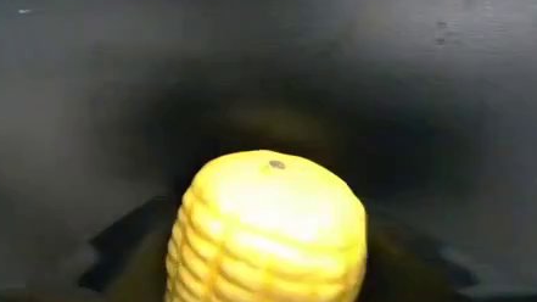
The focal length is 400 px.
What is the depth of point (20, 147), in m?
0.112
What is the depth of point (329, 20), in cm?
9.2
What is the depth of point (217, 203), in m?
0.079
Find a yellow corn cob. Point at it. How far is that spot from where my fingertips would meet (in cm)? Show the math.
Where the fingertips would meet: pixel (259, 213), depth ~ 11.0 cm
Yellow corn cob: pixel (267, 255), depth ~ 7.3 cm
Forward = object depth - fingertip depth = 7.3 - 11.0 = -3.7 cm
Right of the fingertips ~ -0.2 cm
Down from the fingertips ~ 0.1 cm
Total distance = sqrt(forward**2 + right**2 + down**2) = sqrt((-3.7)**2 + (-0.2)**2 + 0.1**2) = 3.7 cm
